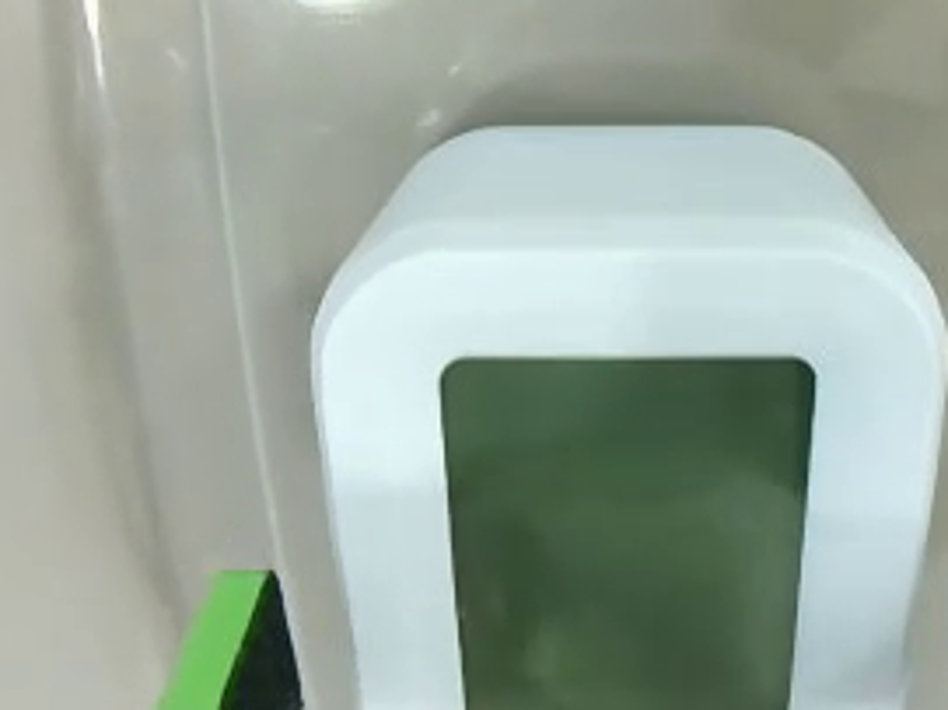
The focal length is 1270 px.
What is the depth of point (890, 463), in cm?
13.6
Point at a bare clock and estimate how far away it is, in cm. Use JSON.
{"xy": [634, 596], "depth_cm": 14.4}
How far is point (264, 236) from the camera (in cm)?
17.9
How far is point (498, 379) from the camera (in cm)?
13.4
